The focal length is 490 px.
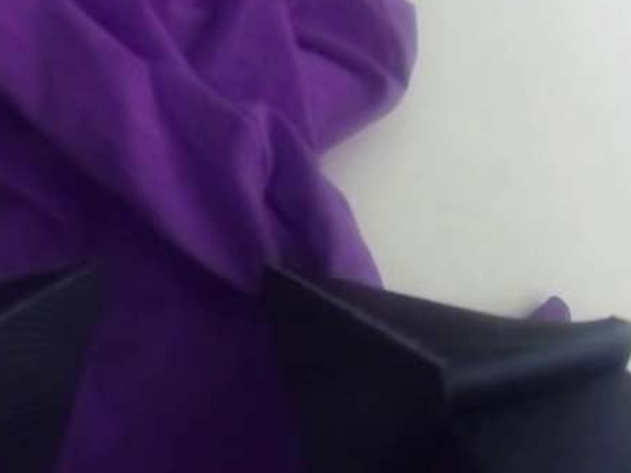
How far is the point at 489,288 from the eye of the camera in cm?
23.9

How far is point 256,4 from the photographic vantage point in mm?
145

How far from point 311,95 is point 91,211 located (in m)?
0.092

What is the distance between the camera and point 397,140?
9.09 inches

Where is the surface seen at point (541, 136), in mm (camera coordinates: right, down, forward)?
(133, -50, 255)

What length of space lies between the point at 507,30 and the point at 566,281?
0.482ft

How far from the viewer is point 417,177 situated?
232 mm

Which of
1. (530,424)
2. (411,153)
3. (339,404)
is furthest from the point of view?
(411,153)

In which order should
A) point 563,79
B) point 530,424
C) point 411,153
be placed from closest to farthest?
1. point 530,424
2. point 411,153
3. point 563,79

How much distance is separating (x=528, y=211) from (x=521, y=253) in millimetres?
23

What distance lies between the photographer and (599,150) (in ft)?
0.878

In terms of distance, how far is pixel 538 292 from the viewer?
24.7cm

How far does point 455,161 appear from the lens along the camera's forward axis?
23.8 centimetres

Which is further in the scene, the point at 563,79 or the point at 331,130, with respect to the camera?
the point at 563,79

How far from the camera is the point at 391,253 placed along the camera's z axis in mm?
226

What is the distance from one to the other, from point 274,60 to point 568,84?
21.1 cm

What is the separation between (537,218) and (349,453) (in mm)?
215

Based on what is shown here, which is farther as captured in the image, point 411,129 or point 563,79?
point 563,79

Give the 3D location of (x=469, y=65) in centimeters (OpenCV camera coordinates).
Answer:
(8.8, -8.8, 24.6)

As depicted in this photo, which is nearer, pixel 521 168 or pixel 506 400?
pixel 506 400

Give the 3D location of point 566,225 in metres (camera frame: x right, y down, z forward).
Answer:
(0.148, 0.000, 0.256)

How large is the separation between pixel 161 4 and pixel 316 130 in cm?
7.5

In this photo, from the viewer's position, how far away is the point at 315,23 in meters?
0.185
